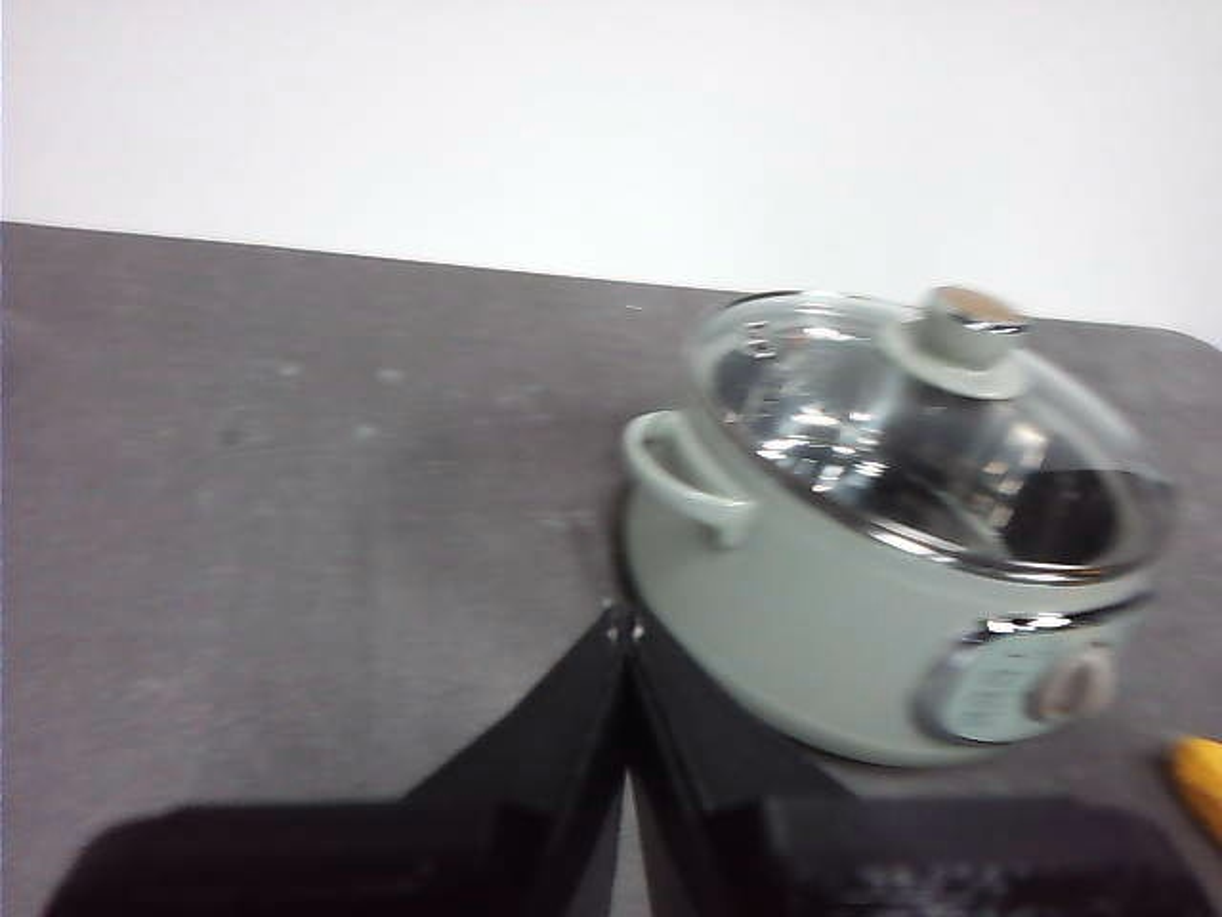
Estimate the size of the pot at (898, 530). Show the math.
Actual span ≈ 25.2 cm
Edge pixels: (625, 537), (1169, 518)
Span in the image = √((1169 − 625)² + (537 − 518)²) = 544 px
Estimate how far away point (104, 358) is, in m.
0.551
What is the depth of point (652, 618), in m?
0.435
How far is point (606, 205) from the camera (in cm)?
79.0
